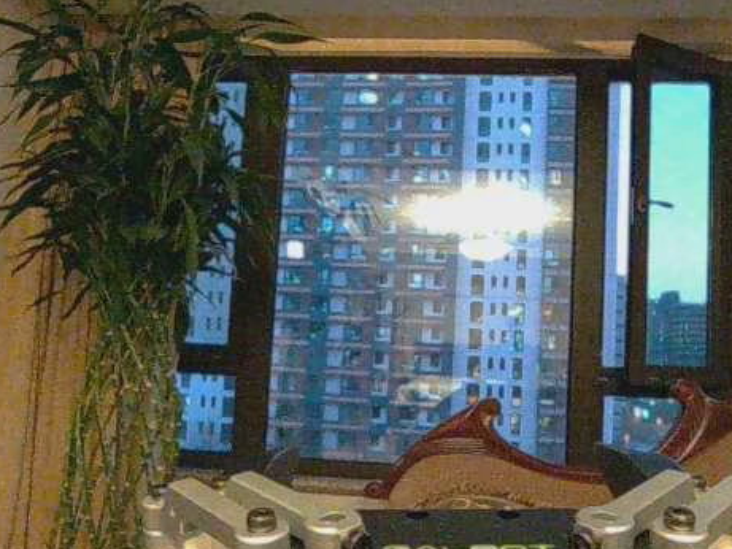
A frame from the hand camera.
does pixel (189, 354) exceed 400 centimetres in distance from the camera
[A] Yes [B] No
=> B
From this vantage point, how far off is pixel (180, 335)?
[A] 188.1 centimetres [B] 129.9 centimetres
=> A
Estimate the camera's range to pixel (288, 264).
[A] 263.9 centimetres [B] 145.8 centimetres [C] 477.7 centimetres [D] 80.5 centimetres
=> A
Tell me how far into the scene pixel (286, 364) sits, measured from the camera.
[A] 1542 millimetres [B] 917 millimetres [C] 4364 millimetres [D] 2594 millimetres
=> D
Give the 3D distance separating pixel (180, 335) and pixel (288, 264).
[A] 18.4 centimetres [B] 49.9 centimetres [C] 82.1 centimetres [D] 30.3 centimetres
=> C
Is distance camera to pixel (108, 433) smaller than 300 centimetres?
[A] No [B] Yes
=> B
